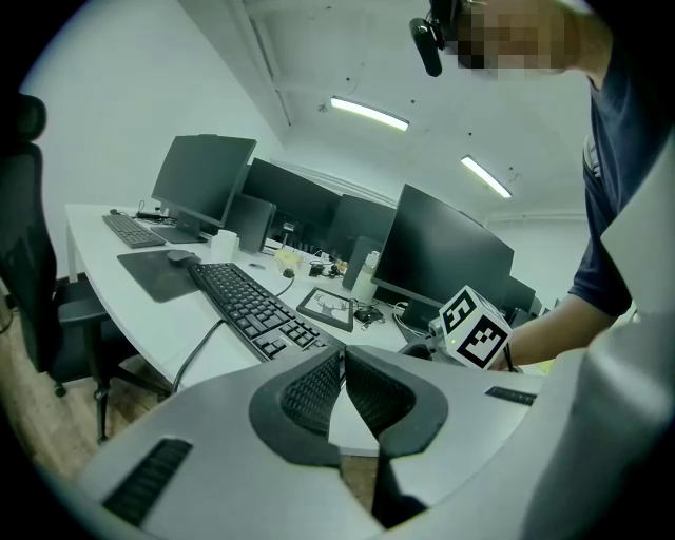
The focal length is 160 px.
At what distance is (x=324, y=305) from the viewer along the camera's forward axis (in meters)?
0.465

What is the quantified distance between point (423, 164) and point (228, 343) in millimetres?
4067

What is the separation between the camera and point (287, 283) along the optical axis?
0.536 metres

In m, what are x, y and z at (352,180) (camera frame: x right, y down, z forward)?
(0.280, -1.784, 2.951)

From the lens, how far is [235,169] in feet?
1.408

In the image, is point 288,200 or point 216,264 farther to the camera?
point 288,200

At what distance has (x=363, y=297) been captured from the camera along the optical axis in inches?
23.07

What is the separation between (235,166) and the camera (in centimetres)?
42.7

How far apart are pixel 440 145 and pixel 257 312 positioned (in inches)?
145.17

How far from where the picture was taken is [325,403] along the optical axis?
7.7 cm

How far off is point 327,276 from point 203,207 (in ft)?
1.995

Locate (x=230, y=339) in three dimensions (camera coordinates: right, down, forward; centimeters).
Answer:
(-17.5, 11.2, 21.7)

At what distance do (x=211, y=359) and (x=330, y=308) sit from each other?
328 millimetres

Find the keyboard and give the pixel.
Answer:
[254, 307]

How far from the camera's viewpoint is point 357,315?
1.569ft

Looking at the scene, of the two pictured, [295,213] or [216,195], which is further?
[295,213]

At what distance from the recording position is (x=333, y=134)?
2.835 metres

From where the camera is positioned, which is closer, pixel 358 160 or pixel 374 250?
pixel 374 250
